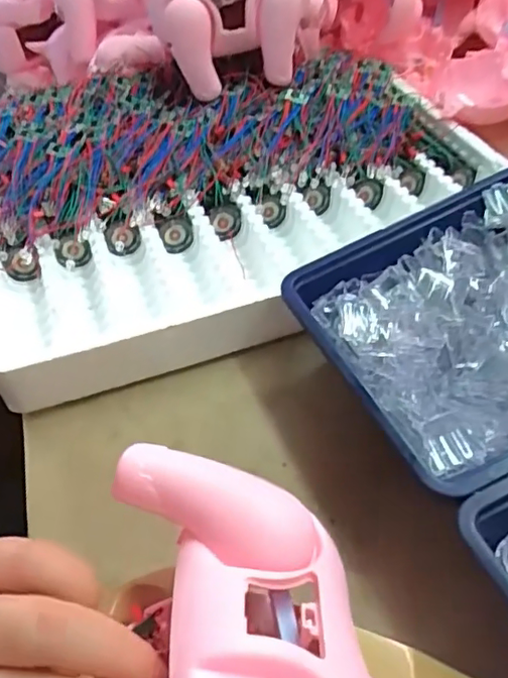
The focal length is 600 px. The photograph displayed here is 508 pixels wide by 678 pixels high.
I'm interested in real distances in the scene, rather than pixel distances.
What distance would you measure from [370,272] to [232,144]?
0.538ft

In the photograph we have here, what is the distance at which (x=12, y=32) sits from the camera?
1.879 ft

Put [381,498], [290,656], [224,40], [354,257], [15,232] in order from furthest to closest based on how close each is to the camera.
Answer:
[224,40], [15,232], [354,257], [381,498], [290,656]

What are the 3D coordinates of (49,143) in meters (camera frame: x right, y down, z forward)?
(-0.141, -0.134, 0.409)

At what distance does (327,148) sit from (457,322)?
0.177 meters

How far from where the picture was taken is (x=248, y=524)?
0.184 meters

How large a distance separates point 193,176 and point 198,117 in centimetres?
5.6

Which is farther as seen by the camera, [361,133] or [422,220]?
[361,133]

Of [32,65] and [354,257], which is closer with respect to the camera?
[354,257]

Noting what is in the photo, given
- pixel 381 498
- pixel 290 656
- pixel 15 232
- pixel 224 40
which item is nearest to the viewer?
pixel 290 656

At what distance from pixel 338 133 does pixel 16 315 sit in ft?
0.813

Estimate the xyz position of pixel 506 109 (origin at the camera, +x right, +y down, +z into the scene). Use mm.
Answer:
(177, -160, 428)

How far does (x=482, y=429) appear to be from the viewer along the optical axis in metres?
0.269

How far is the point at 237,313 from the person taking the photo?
0.317 m

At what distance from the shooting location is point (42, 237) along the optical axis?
1.217 ft

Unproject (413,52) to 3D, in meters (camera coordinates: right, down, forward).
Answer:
(0.145, -0.259, 0.553)

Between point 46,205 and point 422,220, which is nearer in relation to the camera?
point 422,220

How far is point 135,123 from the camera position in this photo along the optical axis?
1.401 feet

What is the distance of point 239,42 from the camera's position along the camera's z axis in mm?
444

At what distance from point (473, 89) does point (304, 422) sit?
306 millimetres

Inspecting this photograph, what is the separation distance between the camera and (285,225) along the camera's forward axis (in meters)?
0.404

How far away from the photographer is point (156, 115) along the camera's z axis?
1.429ft

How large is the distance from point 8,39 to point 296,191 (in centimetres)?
37.7
